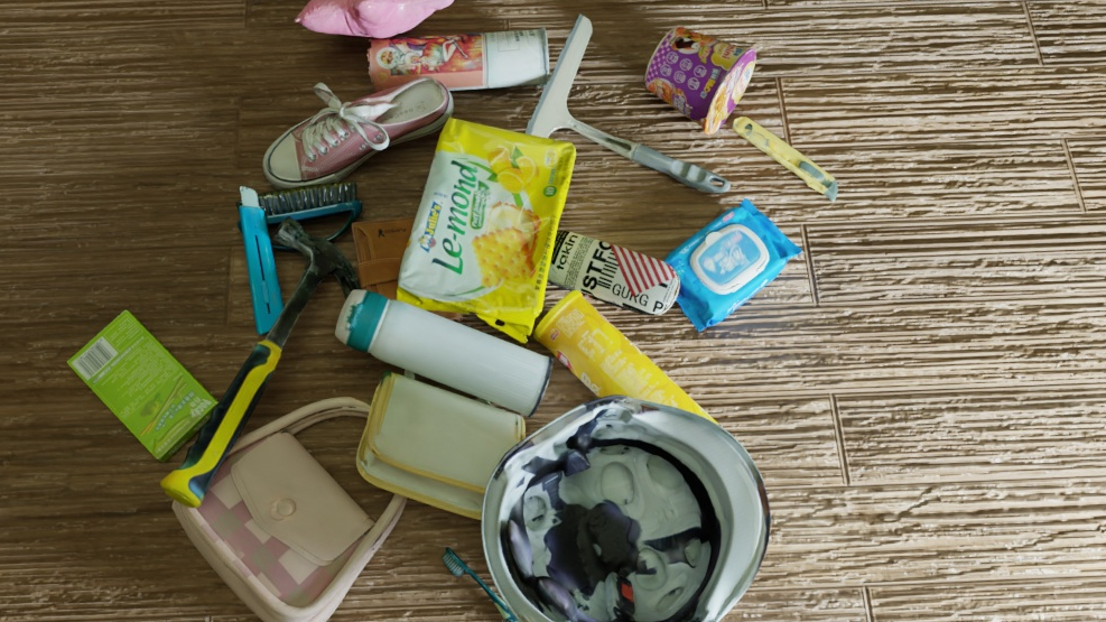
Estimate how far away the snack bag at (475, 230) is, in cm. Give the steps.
Edge pixels: (506, 130), (465, 314)
True span across the line of sight: about 20.9 cm
Span in pixels = sqrt((506 - 465)^2 + (314 - 130)^2) = 189 px
Focal length: about 1030 px
Distance from the camera = focal length * true span / span in pixels = 1030 * 20.9 / 189 = 113.9 cm
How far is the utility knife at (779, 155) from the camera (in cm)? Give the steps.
Edge pixels: (734, 118), (837, 193)
True span across the line of sight: about 15.2 cm
Span in pixels = sqrt((837 - 734)^2 + (193 - 118)^2) = 127 px
Distance from the camera = focal length * true span / span in pixels = 1030 * 15.2 / 127 = 123.3 cm
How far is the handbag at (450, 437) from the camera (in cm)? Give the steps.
Edge pixels: (376, 387), (523, 438)
True span across the line of sight: about 16.3 cm
Span in pixels = sqrt((523 - 376)^2 + (438 - 387)^2) = 156 px
Distance from the camera = focal length * true span / span in pixels = 1030 * 16.3 / 156 = 107.6 cm
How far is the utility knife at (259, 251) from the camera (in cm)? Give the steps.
Edge pixels: (249, 187), (271, 328)
True span across the line of sight: about 15.8 cm
Span in pixels = sqrt((271 - 249)^2 + (328 - 187)^2) = 143 px
Distance from the camera = focal length * true span / span in pixels = 1030 * 15.8 / 143 = 113.8 cm
